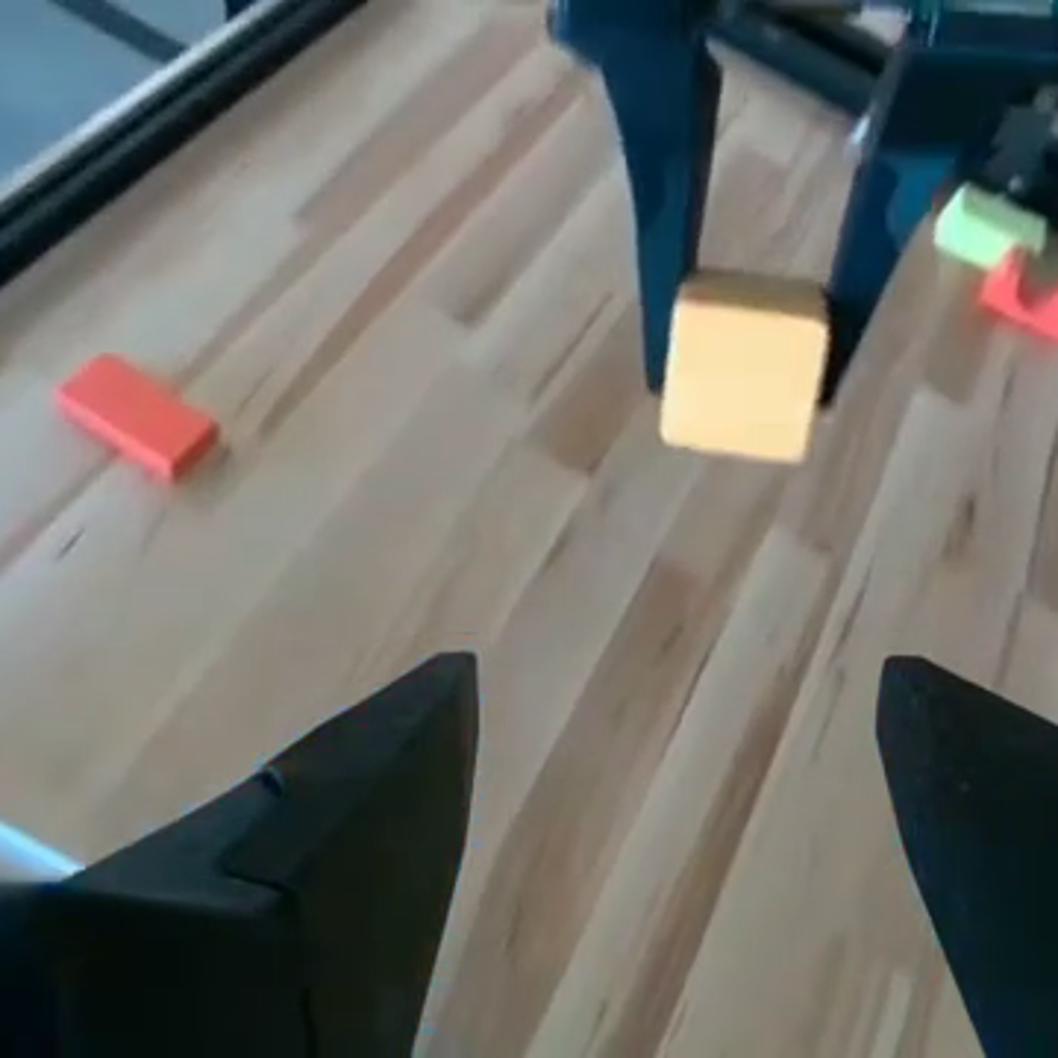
The orange block @ column 116, row 398 less wide than 2 in? (Y/N) Y
What distance is the orange block @ column 116, row 398 from the camera at, in inches? 16.0
In the real world, how long is the orange block @ column 116, row 398, in inches? 2.5
